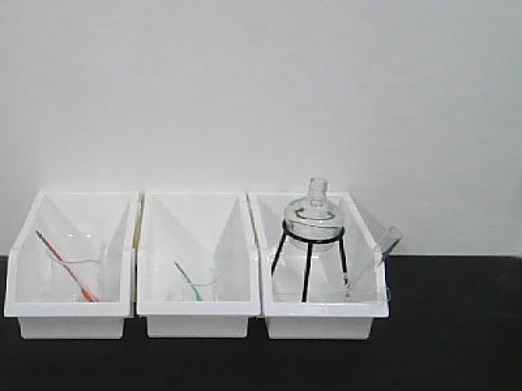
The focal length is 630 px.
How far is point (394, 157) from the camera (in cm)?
96.5
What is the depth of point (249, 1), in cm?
87.1
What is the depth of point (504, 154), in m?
0.96
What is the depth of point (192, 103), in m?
0.93
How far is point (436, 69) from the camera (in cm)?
91.6
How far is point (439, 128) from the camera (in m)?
0.95
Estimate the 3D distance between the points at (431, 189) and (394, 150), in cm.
9.5
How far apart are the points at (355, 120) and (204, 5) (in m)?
0.28
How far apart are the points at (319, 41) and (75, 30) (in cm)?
34.1
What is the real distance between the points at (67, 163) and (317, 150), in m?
0.38
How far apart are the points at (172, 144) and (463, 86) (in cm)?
43.4
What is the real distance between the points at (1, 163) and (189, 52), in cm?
32.9
